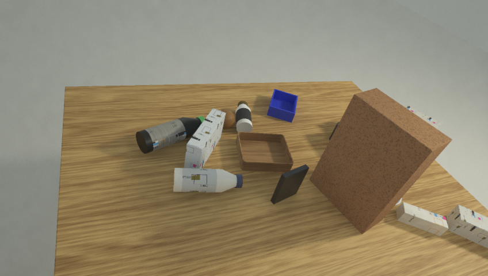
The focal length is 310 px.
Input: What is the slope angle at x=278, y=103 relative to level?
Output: 0°
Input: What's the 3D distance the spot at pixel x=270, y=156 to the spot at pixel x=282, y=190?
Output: 14.8 cm
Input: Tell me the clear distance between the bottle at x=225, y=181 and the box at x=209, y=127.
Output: 0.9 cm
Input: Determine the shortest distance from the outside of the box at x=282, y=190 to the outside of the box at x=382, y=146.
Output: 6.2 cm
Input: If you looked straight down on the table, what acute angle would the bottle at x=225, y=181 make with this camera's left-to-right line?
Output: 9°
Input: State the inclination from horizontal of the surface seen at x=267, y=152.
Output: 0°
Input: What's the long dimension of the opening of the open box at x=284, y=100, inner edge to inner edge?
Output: 9.7 cm
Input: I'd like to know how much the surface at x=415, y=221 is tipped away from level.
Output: 90°
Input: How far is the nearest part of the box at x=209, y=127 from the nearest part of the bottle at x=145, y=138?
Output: 0.9 cm
